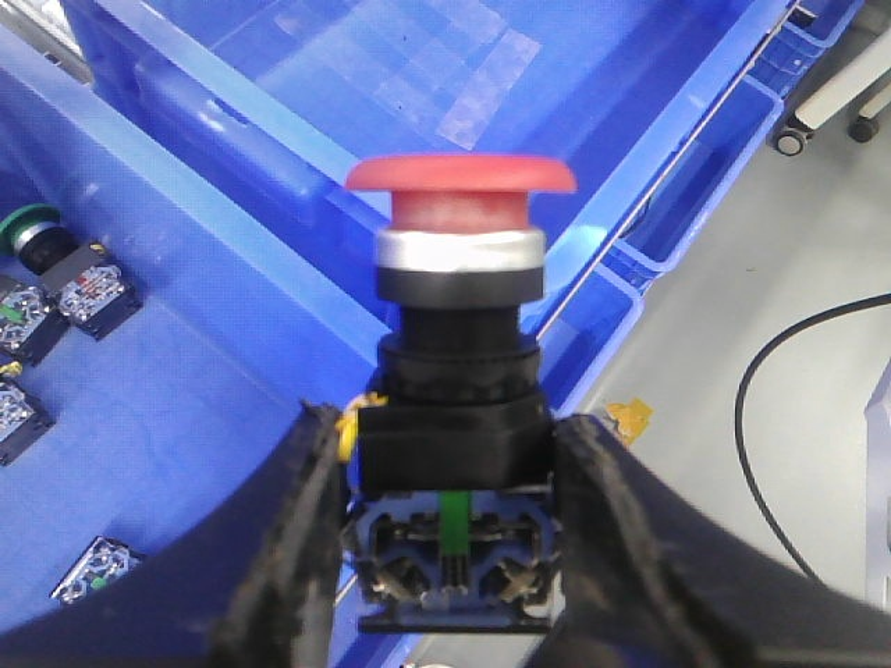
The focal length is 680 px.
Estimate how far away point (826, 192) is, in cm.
152.9
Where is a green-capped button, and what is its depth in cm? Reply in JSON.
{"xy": [35, 230], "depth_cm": 38.2}
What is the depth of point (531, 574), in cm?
11.7
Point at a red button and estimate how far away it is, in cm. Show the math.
Pixel: (460, 173)
Edge pixels: (460, 155), (460, 233)
Size in pixels = 233 - 155 = 78 px
Real size ~ 1.2 cm
Depth = focal length * real size / size in pixels = 680 * 1.2 / 78 = 10.5 cm
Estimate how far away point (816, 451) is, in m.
1.264
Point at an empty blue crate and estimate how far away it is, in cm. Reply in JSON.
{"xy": [294, 57], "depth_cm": 50.6}
